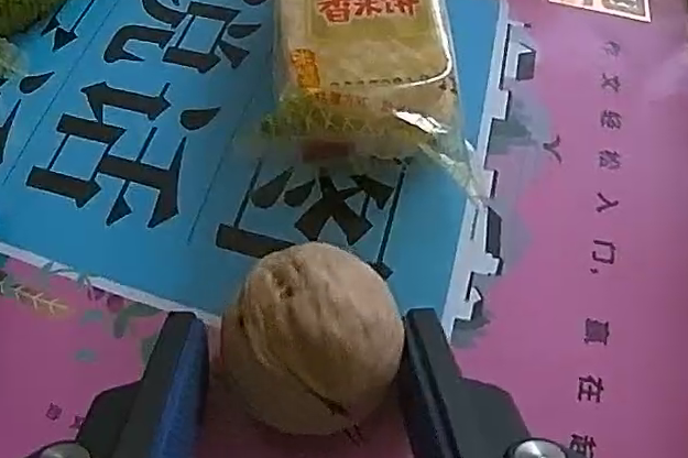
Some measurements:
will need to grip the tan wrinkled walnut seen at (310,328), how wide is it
The span of the tan wrinkled walnut seen at (310,328) from edge to edge is 0.029 m.
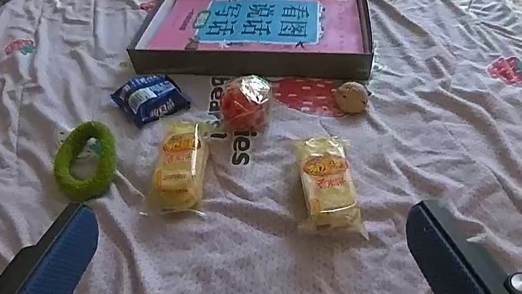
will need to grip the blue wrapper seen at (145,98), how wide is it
The span of the blue wrapper seen at (145,98) from edge to edge is 0.069 m.
